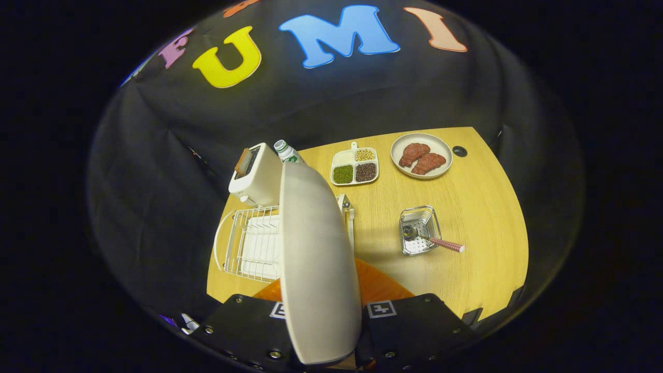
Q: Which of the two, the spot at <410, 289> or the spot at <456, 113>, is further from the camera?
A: the spot at <456, 113>
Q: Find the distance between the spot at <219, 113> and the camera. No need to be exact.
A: approximately 529 millimeters
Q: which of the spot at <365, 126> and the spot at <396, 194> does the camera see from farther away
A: the spot at <365, 126>
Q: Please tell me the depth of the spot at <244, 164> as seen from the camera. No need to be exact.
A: approximately 484 millimeters
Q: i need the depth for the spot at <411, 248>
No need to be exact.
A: approximately 347 millimeters
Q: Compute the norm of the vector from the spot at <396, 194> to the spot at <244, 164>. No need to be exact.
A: approximately 479 millimeters
